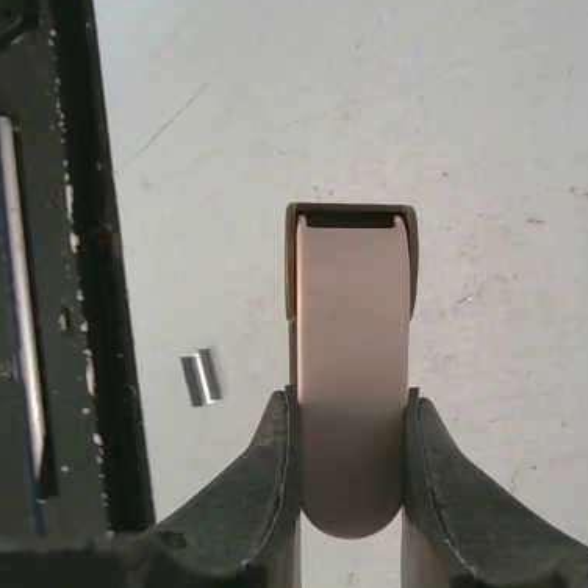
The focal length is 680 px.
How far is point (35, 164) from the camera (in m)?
0.396
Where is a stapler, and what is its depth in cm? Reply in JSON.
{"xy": [352, 302], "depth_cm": 13.1}
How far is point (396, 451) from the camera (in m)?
0.134
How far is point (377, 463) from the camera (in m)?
0.134
